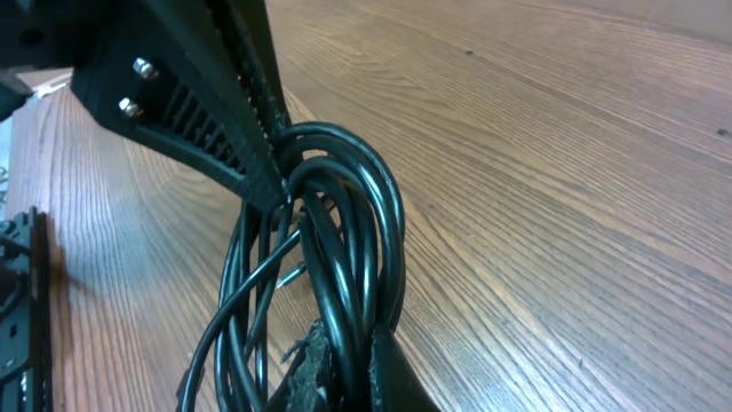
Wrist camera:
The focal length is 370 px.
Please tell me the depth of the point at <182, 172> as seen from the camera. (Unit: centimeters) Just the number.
48.0
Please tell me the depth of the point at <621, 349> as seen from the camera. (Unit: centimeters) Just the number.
24.7
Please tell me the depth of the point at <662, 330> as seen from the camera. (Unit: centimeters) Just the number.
24.8
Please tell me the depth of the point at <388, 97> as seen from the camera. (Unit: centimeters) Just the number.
47.2
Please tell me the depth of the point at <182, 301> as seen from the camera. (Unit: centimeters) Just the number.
35.6
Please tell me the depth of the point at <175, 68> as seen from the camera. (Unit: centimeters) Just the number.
11.6
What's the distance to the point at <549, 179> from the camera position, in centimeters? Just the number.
34.1
